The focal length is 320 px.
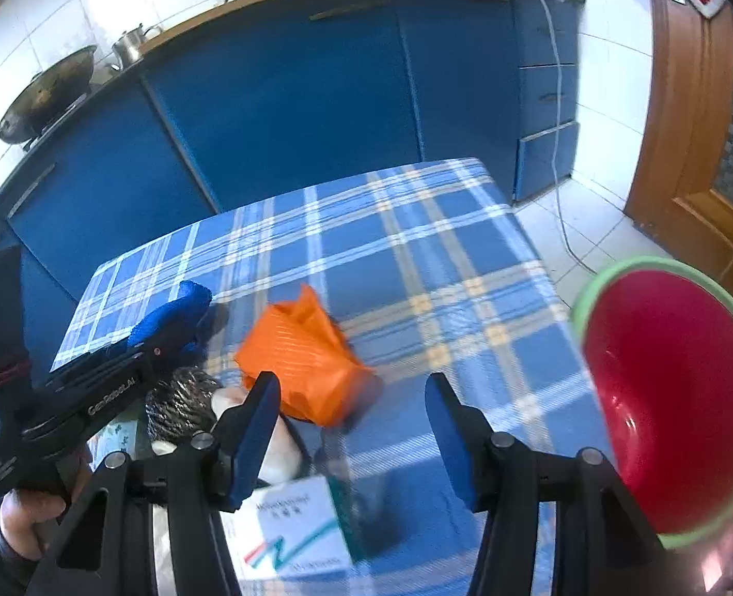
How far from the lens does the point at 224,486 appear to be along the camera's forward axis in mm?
64

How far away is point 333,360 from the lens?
14.5 cm

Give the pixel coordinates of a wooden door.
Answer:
(693, 136)

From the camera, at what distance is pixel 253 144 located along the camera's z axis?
49.5cm

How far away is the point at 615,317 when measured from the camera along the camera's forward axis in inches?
9.48

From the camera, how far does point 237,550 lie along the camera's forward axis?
112mm

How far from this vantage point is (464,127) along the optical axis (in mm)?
694

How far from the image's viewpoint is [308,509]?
0.122m

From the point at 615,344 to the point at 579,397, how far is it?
8.53 inches

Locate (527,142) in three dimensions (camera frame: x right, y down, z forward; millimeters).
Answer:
(517, -490, 829)

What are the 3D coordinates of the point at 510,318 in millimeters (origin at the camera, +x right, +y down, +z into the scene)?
(89, 13, 182)

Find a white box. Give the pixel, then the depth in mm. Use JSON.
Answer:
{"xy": [302, 533], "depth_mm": 115}

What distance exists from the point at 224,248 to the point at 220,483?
27.4cm

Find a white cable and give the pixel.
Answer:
(554, 163)

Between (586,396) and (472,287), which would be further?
(472,287)

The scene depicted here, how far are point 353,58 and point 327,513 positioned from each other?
64.3 cm

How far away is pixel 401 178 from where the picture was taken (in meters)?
0.299

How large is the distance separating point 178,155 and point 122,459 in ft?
1.780

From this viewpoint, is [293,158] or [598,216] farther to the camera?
[598,216]

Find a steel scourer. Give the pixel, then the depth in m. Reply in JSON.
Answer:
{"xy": [177, 405], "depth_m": 0.155}

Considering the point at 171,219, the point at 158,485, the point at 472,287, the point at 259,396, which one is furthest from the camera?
the point at 171,219
